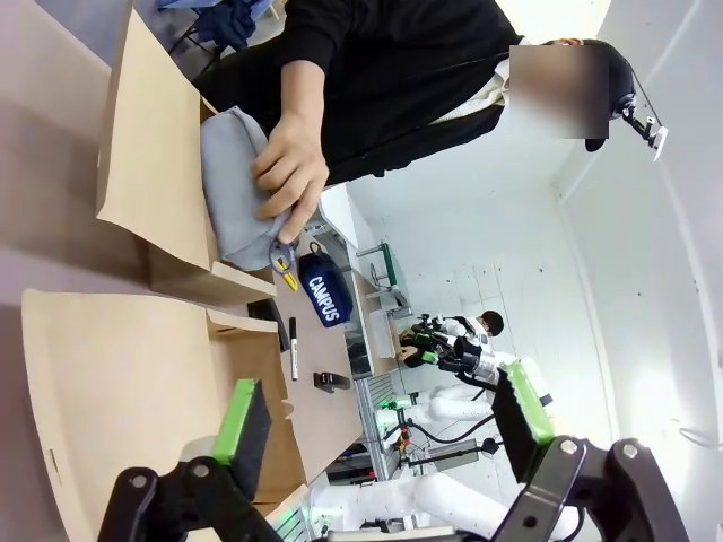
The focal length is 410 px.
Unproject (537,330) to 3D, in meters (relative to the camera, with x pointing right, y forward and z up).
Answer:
(1.421, 3.095, -0.432)

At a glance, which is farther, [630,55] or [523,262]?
[523,262]

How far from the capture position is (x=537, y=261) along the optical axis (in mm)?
3220

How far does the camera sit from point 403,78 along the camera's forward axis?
655 millimetres

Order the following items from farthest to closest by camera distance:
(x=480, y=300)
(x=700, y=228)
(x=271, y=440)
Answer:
(x=480, y=300) → (x=700, y=228) → (x=271, y=440)

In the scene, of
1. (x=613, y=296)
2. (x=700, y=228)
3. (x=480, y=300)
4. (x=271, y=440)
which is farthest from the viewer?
(x=480, y=300)

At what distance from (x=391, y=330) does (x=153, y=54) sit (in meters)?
2.311

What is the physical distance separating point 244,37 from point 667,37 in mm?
2139

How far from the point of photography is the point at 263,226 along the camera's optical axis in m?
0.438

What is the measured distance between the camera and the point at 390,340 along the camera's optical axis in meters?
2.399

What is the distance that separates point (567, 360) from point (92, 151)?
3.382m

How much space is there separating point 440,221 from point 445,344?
2530 millimetres

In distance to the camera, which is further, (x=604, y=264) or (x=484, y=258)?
(x=484, y=258)

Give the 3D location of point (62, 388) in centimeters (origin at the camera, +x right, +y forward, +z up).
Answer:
(-19.3, 20.8, -7.2)

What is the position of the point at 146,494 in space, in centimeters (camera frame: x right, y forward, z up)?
(-5.2, 7.9, -5.2)

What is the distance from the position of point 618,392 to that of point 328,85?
10.222 ft

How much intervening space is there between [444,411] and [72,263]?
6.627 feet

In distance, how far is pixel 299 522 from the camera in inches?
34.99

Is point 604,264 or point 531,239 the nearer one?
point 604,264

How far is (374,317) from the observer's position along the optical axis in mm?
2192

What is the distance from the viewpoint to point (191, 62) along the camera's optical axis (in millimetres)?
1971

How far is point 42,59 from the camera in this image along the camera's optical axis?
0.279m

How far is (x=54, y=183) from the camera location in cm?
30.1
